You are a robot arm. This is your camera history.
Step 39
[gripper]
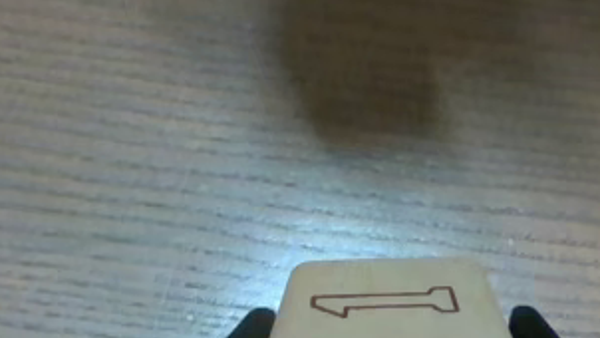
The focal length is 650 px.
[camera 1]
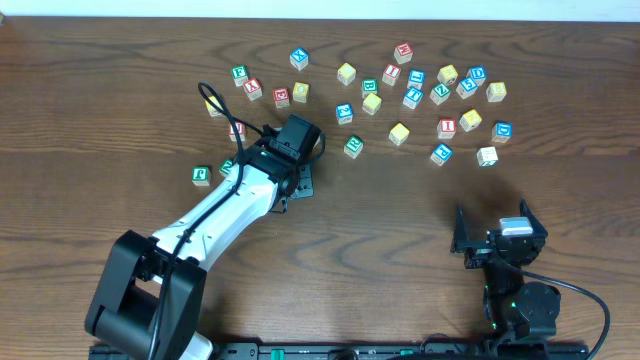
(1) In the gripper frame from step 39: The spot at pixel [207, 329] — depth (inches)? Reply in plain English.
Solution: Its depth is about 6 in.
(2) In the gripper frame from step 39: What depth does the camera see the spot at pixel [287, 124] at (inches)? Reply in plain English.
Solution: Somewhere near 6 in.
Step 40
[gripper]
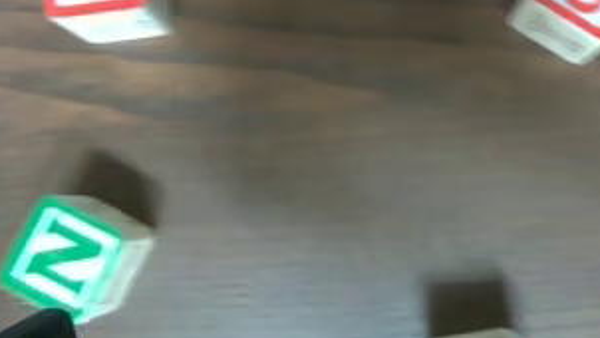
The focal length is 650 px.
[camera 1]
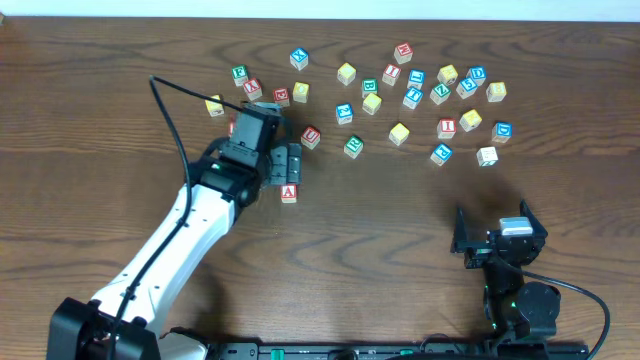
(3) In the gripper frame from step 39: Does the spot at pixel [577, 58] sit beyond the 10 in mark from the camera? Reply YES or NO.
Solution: NO
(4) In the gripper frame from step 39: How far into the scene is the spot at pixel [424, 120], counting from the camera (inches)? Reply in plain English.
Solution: 6 in.
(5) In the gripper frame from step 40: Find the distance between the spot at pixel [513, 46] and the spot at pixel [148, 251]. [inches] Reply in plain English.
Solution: Close to 6 in.
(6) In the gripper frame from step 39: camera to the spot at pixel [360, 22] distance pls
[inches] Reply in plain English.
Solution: Around 5 in.
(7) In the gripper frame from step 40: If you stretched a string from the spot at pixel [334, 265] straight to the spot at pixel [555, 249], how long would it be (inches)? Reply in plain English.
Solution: It comes to 3 in.
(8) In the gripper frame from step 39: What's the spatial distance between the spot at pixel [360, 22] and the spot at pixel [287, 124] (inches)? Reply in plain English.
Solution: Close to 1 in.
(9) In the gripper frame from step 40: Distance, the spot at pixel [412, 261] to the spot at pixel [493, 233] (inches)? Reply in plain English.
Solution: That's roughly 1 in.
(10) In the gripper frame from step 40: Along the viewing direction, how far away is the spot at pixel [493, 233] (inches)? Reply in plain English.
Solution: Estimated at 9 in.
